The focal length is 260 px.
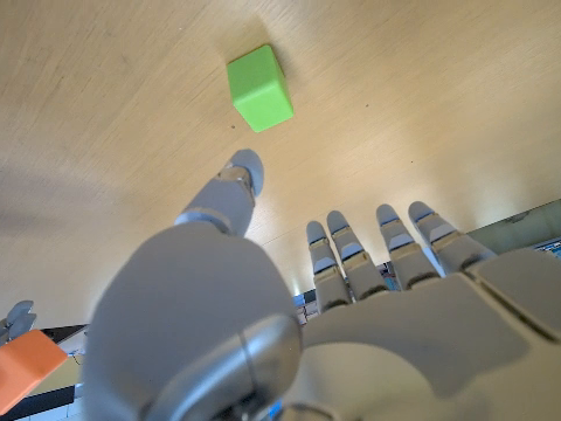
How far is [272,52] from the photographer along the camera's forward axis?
0.218 metres

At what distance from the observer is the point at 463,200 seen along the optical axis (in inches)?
24.32

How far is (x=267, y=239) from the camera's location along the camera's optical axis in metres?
0.575

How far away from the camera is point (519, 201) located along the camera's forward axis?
2.391ft

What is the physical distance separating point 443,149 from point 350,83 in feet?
0.780

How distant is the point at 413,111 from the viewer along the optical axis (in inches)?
12.08

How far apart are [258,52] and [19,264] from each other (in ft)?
1.780

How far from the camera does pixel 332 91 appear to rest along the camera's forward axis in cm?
26.1

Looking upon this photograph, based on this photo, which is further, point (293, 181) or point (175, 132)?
point (293, 181)

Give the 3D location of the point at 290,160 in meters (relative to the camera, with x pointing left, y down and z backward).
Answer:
(-0.015, -0.060, -0.349)

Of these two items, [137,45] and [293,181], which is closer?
[137,45]

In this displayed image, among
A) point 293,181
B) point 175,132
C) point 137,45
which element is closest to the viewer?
point 137,45

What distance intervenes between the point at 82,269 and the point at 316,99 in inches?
21.63

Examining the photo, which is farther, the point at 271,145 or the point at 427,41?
the point at 271,145

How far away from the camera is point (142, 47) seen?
0.674ft

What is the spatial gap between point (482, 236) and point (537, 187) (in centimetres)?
393.2

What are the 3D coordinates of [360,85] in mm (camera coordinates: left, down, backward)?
(-83, -116, -262)

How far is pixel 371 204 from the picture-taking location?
525mm

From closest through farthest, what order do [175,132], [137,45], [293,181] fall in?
[137,45]
[175,132]
[293,181]

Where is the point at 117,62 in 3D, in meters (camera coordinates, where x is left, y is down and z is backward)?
(0.119, -0.100, -0.213)

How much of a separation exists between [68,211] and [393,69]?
0.422 m

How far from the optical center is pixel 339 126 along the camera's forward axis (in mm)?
310

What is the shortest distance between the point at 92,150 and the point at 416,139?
39.1 cm
